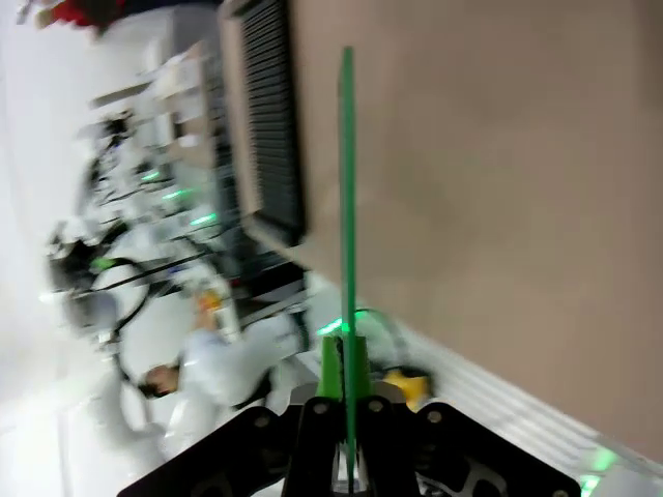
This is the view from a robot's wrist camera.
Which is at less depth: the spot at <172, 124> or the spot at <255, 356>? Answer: the spot at <255, 356>
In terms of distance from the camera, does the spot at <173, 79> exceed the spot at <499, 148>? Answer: yep
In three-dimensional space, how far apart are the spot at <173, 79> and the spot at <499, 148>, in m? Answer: 1.88 m
